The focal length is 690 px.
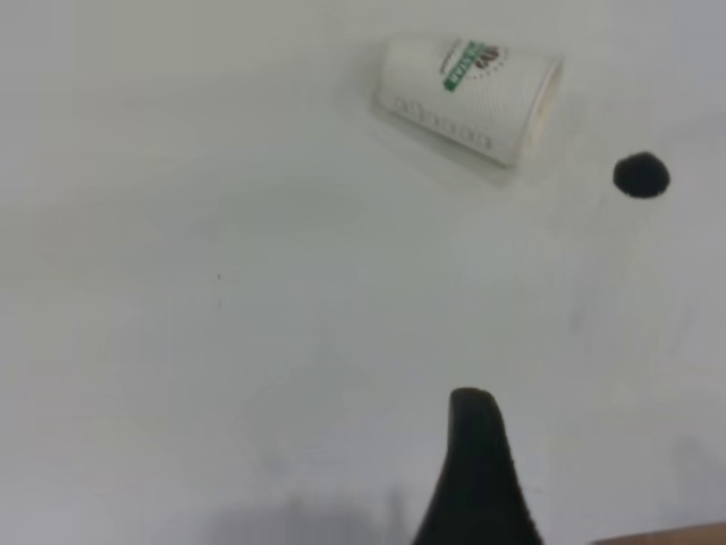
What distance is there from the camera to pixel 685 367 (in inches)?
19.10

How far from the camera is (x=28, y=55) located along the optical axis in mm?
558

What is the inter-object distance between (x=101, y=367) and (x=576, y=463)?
1.073 ft

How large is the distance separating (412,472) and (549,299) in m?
0.42

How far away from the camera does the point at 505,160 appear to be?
1.619 feet

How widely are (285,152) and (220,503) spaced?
258 mm

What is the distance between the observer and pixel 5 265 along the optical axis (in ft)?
1.64

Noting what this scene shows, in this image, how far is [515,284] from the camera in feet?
1.65

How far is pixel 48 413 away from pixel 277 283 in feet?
0.57

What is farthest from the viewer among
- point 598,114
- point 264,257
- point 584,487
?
point 598,114

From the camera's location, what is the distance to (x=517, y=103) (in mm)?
461

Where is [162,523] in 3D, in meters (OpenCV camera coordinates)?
(-0.133, 0.156, 0.449)

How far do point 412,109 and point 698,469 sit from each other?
1.036 ft

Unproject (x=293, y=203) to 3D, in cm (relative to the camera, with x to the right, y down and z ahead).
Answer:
(-5.8, -5.8, 52.0)

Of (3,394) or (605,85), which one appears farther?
(605,85)

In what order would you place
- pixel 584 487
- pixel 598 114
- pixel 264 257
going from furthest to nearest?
pixel 598 114 → pixel 264 257 → pixel 584 487

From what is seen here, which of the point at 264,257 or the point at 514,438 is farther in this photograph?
the point at 264,257

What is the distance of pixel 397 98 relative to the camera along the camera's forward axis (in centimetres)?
51.5

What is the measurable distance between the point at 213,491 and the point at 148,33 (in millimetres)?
363

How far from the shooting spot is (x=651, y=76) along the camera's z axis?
559mm

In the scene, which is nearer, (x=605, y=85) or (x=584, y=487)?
(x=584, y=487)

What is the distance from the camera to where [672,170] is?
53.3 cm

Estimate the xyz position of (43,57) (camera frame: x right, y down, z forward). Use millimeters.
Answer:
(-260, -178, 557)
